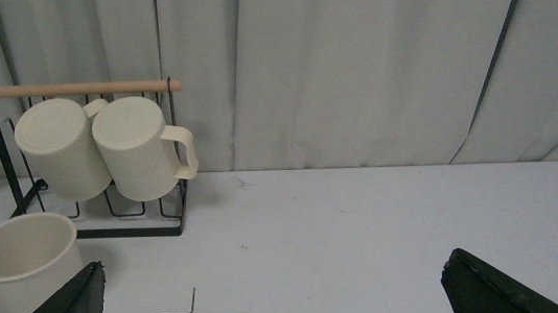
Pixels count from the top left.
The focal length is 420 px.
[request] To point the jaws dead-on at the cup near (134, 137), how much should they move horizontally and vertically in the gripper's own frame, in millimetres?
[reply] Left: 100 millimetres, down: 112 millimetres.
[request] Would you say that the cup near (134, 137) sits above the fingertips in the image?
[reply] Yes.
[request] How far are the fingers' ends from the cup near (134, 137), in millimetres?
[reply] 341 millimetres.
